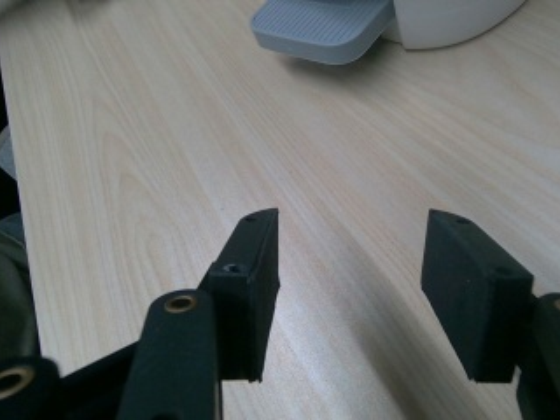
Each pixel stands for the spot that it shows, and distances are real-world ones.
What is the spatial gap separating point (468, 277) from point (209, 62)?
0.716 ft

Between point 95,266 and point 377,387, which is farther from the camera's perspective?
point 95,266

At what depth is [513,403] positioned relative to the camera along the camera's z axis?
107 mm

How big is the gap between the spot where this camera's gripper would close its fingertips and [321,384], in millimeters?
59

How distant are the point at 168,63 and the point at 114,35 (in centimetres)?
8.1

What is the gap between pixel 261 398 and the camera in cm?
13.8

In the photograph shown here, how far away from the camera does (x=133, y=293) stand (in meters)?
0.18

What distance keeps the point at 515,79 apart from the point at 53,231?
251 millimetres

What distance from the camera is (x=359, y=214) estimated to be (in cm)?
15.7

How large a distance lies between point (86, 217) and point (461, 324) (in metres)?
0.20

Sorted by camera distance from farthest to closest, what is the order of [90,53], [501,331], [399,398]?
[90,53]
[399,398]
[501,331]

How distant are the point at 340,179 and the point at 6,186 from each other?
0.49 metres

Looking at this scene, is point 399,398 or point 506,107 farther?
point 506,107

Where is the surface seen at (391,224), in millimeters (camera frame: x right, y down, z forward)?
(45, 6, 149)

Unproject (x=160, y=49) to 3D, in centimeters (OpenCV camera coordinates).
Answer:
(-8.3, -11.2, 27.3)

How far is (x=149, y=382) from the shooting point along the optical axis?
53mm

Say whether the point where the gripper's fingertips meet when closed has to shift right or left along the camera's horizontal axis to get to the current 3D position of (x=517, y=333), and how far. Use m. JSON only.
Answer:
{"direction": "right", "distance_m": 0.026}

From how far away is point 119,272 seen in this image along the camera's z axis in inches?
7.60

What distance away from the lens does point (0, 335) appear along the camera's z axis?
30.3cm

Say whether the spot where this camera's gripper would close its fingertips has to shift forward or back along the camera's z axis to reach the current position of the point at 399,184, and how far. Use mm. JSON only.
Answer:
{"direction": "forward", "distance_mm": 44}

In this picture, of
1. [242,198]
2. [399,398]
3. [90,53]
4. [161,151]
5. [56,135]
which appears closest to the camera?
[399,398]

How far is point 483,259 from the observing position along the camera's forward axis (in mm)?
71

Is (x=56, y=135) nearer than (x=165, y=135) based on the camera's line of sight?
No

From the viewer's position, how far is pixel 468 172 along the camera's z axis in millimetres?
147

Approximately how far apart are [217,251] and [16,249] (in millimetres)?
282

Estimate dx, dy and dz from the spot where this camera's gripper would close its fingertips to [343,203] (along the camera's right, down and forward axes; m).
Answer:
(0.009, -0.009, 0.051)

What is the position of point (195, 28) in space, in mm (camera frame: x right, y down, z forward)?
(-58, -126, 269)
